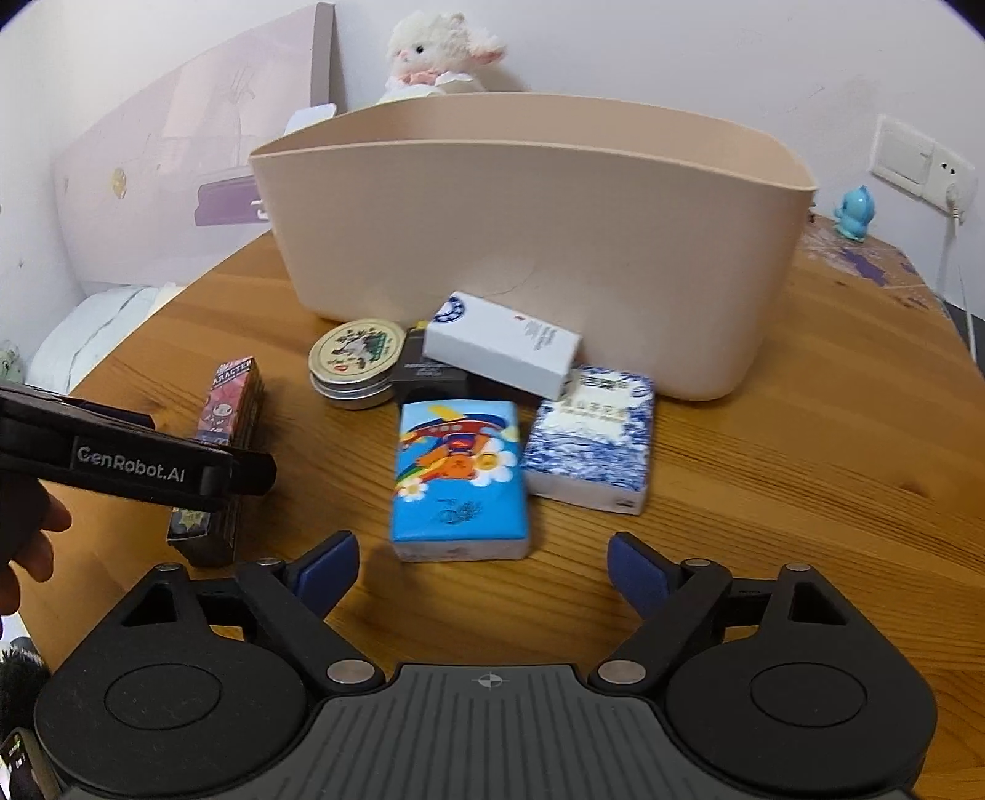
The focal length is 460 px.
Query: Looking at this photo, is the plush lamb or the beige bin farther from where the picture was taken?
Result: The plush lamb
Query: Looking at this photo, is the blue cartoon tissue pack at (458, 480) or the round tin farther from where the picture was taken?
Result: The round tin
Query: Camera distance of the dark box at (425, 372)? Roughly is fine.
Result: 8 inches
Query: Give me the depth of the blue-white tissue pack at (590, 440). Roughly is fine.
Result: 7 inches
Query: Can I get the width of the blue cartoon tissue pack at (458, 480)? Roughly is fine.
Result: 2 inches
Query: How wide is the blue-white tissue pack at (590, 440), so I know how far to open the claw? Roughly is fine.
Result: 2 inches
